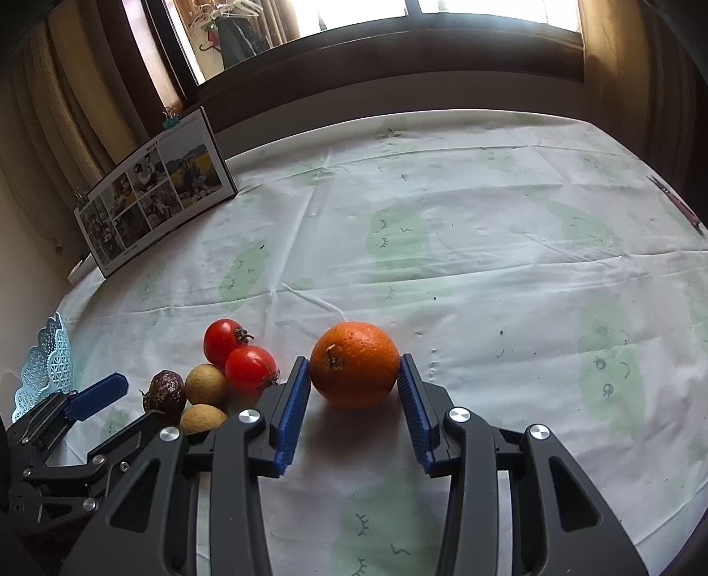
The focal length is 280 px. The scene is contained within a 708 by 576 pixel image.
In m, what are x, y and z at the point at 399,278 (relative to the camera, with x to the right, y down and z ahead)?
(0.028, -0.006, 0.167)

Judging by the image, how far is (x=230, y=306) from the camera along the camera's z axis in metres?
0.191

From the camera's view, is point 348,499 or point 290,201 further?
point 290,201

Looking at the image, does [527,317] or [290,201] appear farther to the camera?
[290,201]

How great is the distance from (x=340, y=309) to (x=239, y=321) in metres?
0.074

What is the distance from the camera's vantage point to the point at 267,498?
3.86 inches

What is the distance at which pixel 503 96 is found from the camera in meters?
0.478

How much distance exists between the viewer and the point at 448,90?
500 millimetres

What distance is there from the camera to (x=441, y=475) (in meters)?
0.063

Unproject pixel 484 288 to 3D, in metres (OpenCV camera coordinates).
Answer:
(0.074, 0.000, 0.145)

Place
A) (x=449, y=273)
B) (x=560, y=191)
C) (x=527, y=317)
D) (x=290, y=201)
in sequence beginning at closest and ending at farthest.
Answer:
(x=527, y=317) < (x=449, y=273) < (x=560, y=191) < (x=290, y=201)

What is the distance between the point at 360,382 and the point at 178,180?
14.67 inches

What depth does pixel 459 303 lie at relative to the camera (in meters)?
0.144

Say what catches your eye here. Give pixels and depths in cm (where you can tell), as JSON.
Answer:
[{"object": "orange", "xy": [351, 347], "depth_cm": 10.7}, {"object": "pen", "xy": [684, 210]}]

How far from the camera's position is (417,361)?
0.422ft

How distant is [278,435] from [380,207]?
0.632ft

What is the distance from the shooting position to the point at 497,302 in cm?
13.7

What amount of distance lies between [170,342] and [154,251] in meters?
0.213
